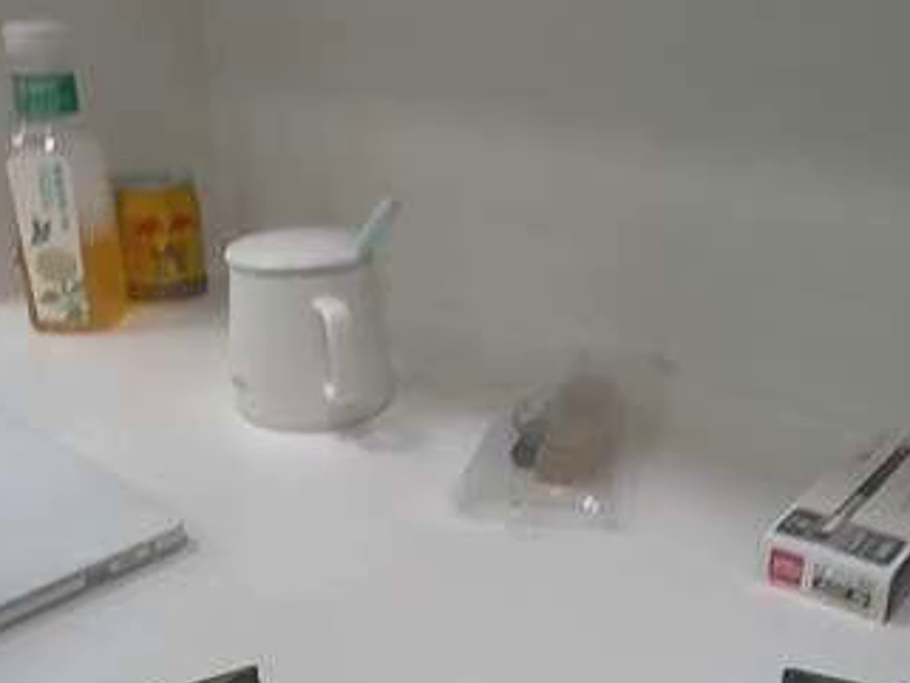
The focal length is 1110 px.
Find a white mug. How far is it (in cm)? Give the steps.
Pixel: (307, 335)
Edges: (308, 230), (313, 428)
Apparent size = √((313 - 308)² + (428 - 230)²) = 198 px
Actual size ≈ 10.4 cm
Depth = focal length · actual size / apparent size = 1110 · 10.4 / 198 = 58.3 cm
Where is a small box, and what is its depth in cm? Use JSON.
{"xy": [863, 534], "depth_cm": 44.0}
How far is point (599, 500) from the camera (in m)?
0.504
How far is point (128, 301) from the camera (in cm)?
77.9
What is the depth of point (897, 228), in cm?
52.8
